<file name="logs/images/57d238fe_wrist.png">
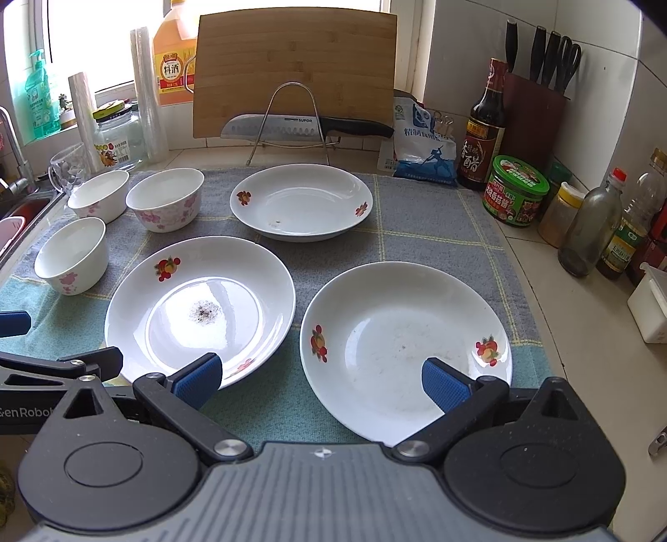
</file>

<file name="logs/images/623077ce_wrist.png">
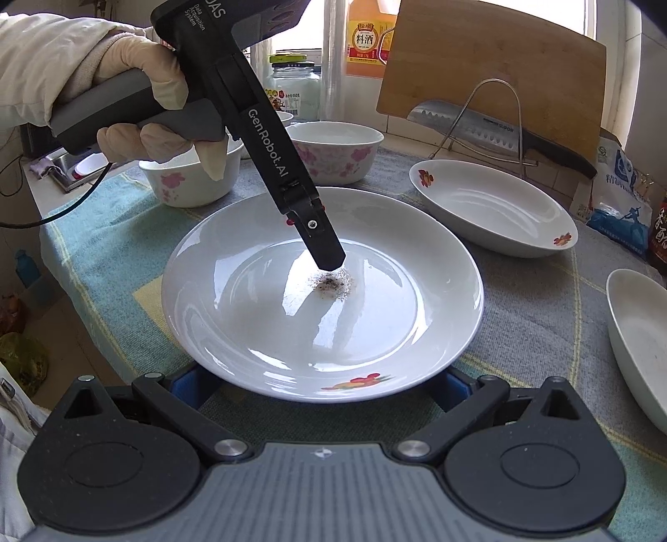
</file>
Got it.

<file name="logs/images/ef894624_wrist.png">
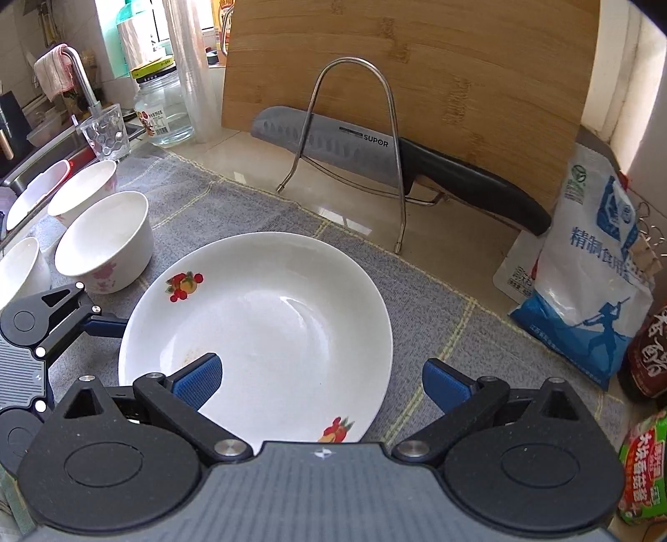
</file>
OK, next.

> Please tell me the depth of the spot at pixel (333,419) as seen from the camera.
around 166 mm
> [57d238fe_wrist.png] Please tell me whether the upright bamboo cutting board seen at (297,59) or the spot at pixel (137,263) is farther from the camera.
the upright bamboo cutting board seen at (297,59)
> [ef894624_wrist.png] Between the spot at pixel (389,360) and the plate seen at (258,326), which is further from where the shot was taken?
the plate seen at (258,326)
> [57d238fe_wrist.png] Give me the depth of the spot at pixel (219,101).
around 456 mm
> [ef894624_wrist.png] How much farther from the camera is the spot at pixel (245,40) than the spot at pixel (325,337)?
around 45 mm
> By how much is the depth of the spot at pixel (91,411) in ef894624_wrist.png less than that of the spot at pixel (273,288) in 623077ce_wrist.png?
103 mm
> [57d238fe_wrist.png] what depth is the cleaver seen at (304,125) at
around 474 mm
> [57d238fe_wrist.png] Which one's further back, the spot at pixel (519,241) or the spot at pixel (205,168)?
the spot at pixel (205,168)
